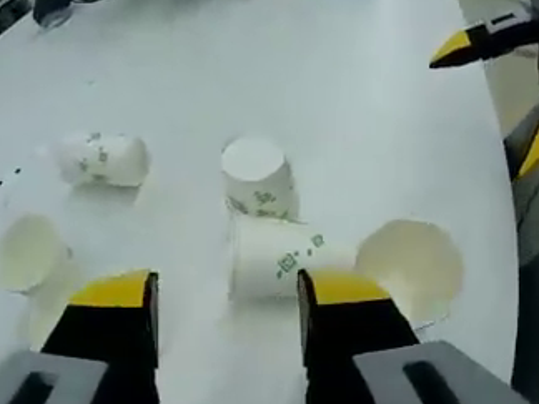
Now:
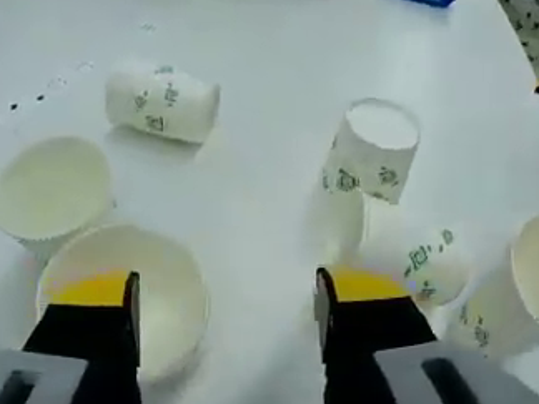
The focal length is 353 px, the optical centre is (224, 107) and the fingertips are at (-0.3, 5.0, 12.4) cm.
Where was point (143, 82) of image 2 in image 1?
[81, 150]
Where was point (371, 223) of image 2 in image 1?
[246, 243]
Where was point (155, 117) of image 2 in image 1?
[98, 174]
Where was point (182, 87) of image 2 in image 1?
[110, 148]
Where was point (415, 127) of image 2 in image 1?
[282, 149]
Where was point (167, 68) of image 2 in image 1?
[96, 135]
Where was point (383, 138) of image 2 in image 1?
[247, 171]
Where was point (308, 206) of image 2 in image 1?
[226, 224]
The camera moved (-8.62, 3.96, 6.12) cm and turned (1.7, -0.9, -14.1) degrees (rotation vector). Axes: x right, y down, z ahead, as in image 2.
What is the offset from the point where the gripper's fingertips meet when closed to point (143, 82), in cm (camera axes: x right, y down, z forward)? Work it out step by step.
Same point in image 1: (81, 150)
Lens distortion: too large to triangulate
Depth by eye: about 29.1 cm
Right of the camera = (x - centre x) * depth / focal length = (143 - 224) * 29.1 / 353 = -6.7 cm
Down from the camera = (y - centre y) * depth / focal length = (82 - 107) * 29.1 / 353 = -2.1 cm
From the fingertips = (right, down, depth) - fingertips = (-6.7, -2.1, 29.1) - (-0.3, 5.0, 12.4) = (-6.4, -7.1, 16.7) cm
If I closed now, would that point be between the fingertips? no
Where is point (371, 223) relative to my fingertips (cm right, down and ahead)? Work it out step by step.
Same point in image 1: (246, 243)
Lens distortion: too large to triangulate
Depth by eye: about 16.7 cm
Right of the camera: about 7.8 cm
Down from the camera: about 6.1 cm
From the fingertips = (right, down, depth) - fingertips = (7.8, 6.1, 16.7) - (-0.3, 5.0, 12.4) = (8.1, 1.1, 4.3) cm
If I closed now, would that point be between the fingertips? no
